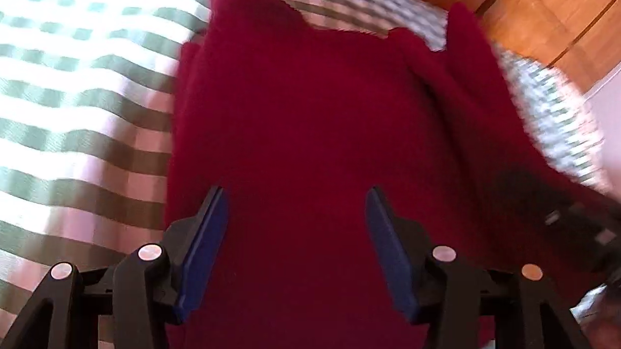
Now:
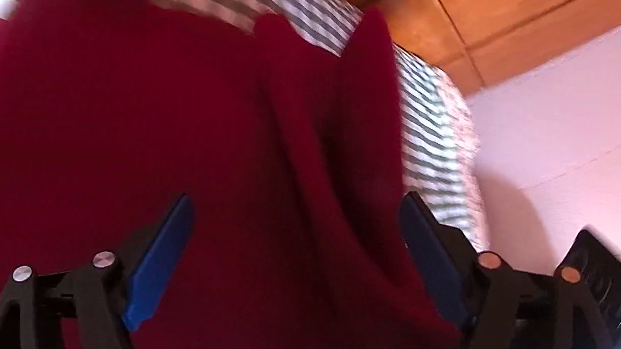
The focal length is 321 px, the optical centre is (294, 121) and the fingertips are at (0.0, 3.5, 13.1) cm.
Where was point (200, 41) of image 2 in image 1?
[358, 52]
